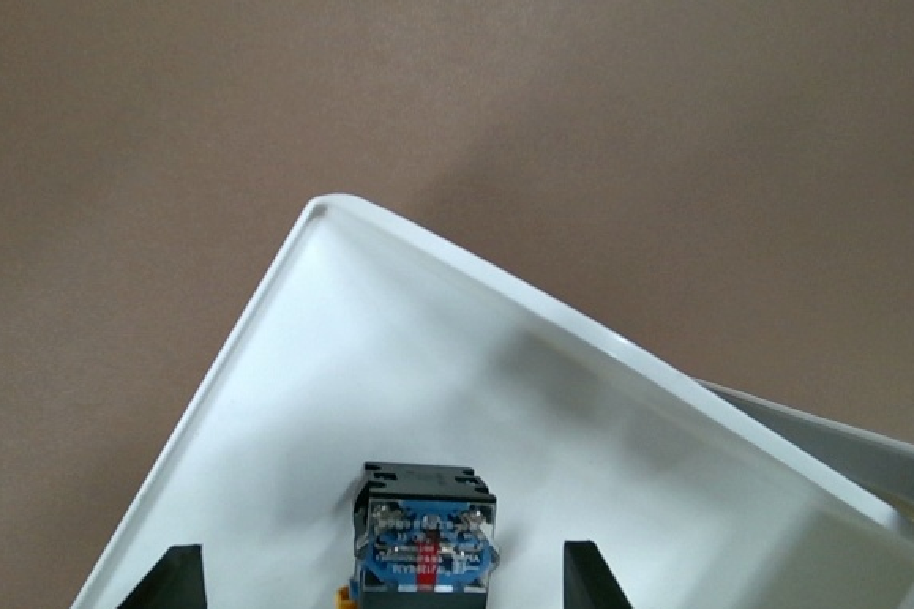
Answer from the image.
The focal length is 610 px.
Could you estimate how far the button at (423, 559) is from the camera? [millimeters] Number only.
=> 150
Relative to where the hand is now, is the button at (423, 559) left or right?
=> right
